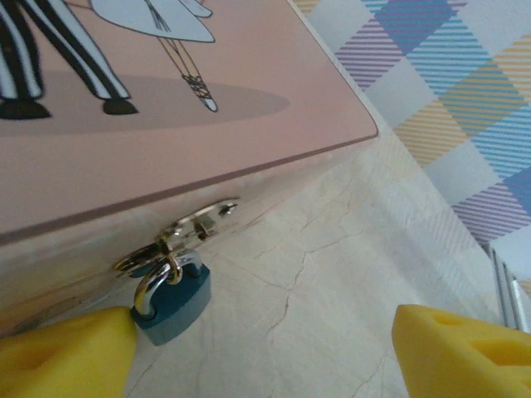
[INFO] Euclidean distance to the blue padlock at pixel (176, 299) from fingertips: 1.0 inches
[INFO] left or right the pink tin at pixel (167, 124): left
